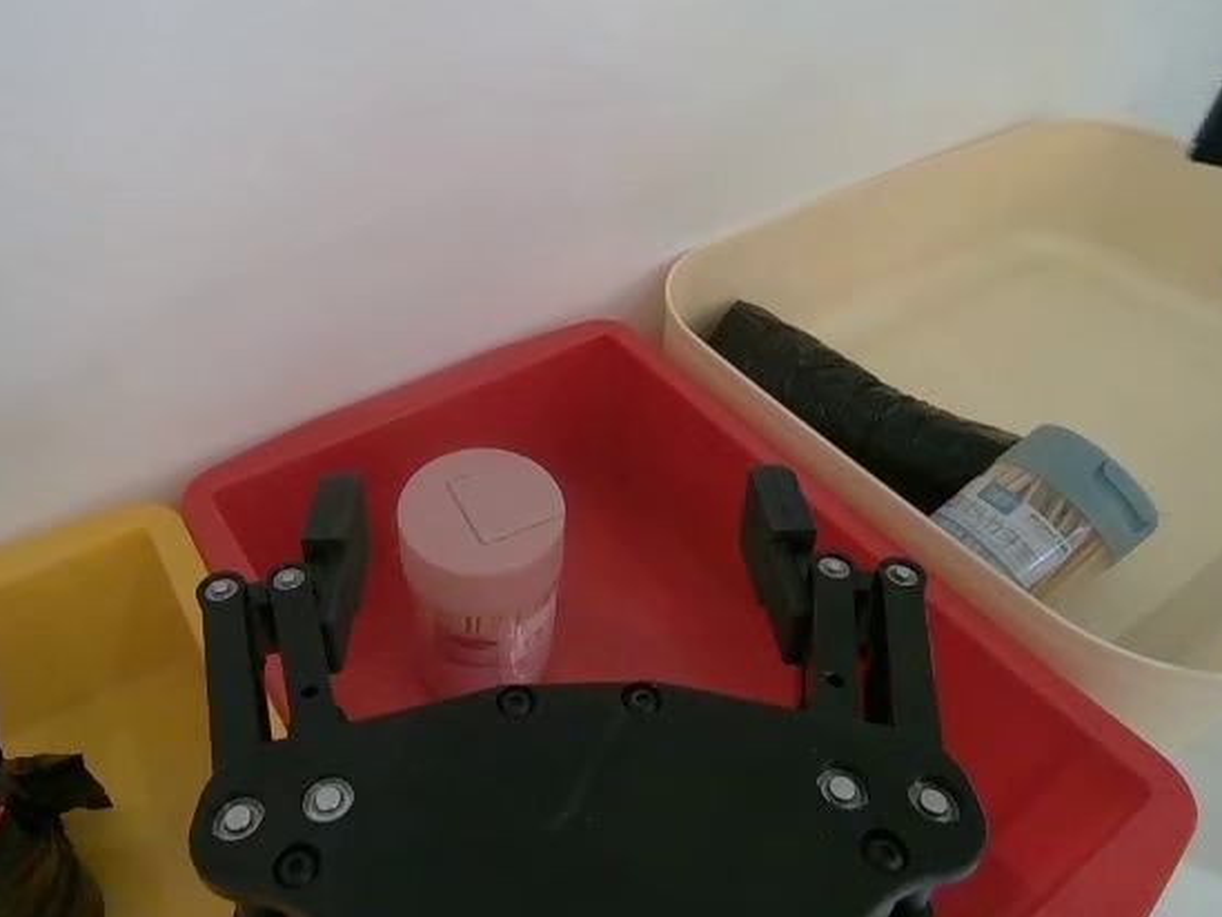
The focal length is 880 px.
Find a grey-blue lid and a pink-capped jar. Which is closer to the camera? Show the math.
Grey-blue lid: at (1098, 481), depth ≈ 28.5 cm
Pink-capped jar: at (481, 597), depth ≈ 25.0 cm
Compare the depths: 25.0 < 28.5
Closer to the camera: pink-capped jar
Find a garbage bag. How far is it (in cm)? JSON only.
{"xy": [864, 406], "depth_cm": 35.1}
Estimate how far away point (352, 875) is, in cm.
9.8
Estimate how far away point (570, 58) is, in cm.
29.8
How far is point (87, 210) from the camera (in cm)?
22.5
